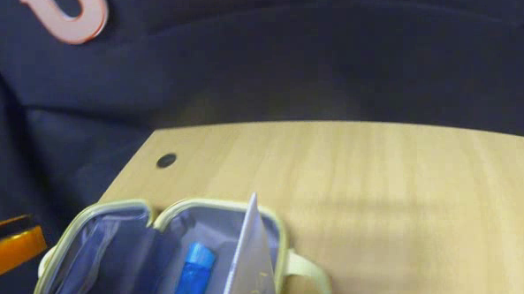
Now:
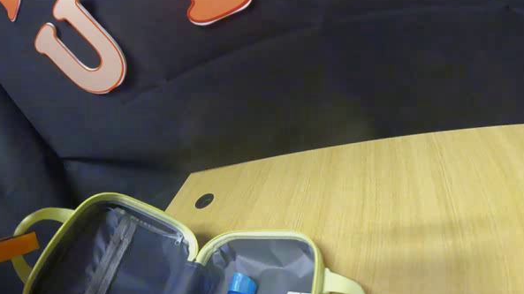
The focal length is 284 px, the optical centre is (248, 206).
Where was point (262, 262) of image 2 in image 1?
[222, 233]
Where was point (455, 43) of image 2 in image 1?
[459, 46]
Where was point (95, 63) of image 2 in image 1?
[76, 13]
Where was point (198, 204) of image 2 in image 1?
[159, 163]
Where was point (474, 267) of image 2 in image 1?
[434, 263]
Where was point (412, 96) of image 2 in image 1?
[400, 86]
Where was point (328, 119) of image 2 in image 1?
[308, 95]
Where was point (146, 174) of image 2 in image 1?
[108, 127]
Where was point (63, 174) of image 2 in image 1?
[23, 123]
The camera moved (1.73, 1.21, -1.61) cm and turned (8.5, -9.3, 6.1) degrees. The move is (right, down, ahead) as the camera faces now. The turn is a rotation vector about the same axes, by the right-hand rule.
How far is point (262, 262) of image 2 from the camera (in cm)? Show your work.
In image 1: (222, 233)
Lens distortion: too large to triangulate
Depth by eye ≈ 45.3 cm
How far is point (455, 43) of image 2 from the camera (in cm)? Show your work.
In image 1: (459, 46)
Lens distortion: too large to triangulate
Depth by eye ≈ 28.4 cm
